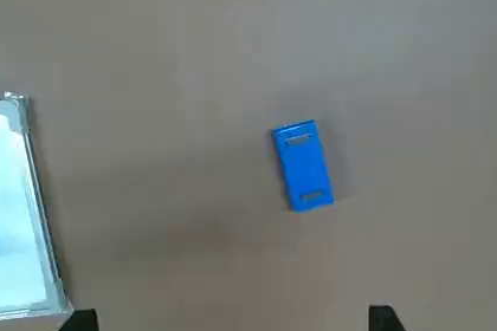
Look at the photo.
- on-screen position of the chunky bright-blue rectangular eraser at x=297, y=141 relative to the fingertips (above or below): above
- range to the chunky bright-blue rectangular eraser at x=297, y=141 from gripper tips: 0.42m
